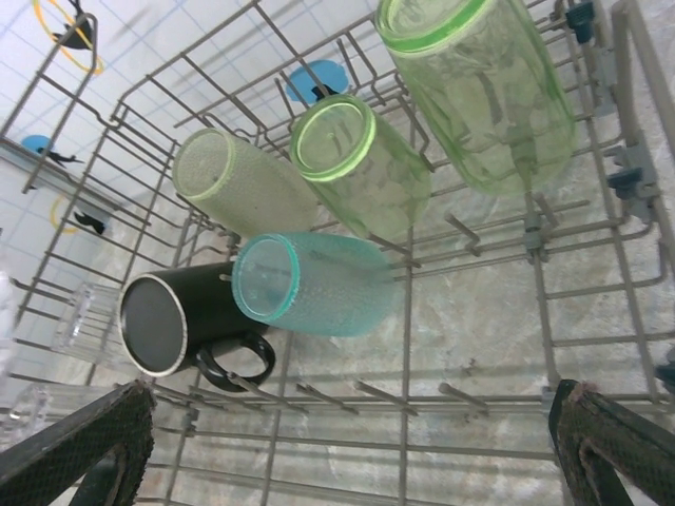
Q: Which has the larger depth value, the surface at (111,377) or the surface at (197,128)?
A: The surface at (197,128)
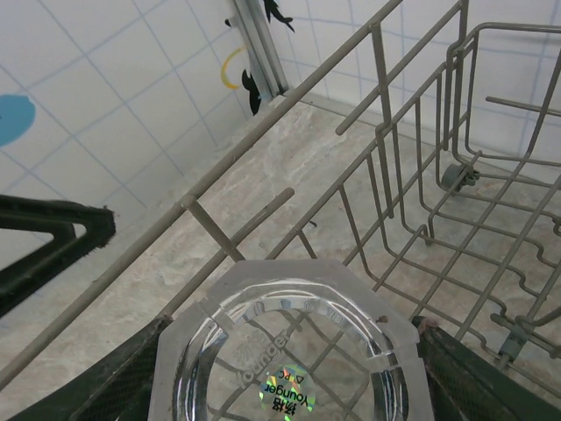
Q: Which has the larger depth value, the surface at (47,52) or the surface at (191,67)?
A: The surface at (191,67)
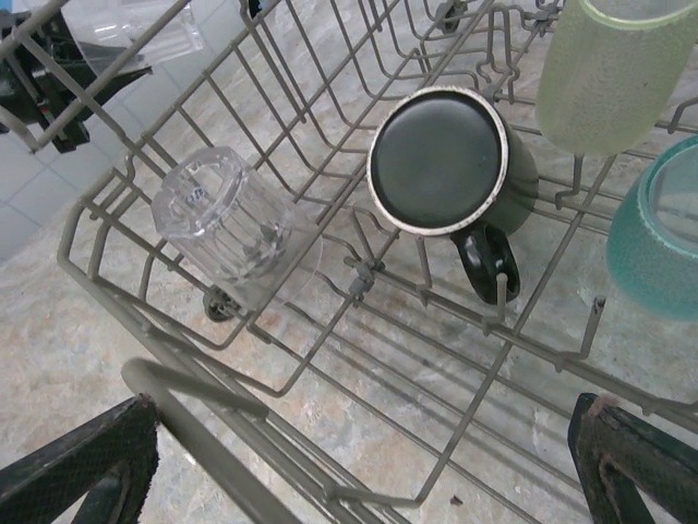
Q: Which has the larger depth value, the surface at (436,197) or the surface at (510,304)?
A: The surface at (510,304)
